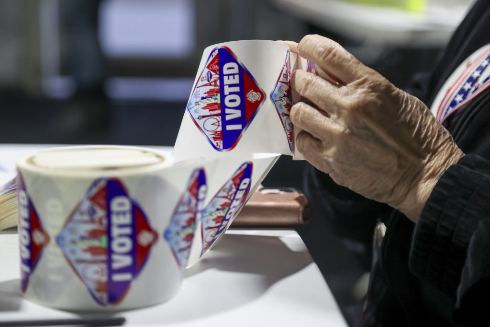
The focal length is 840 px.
From the lens, the brown leather case at (273, 209) is about 711 millimeters away.
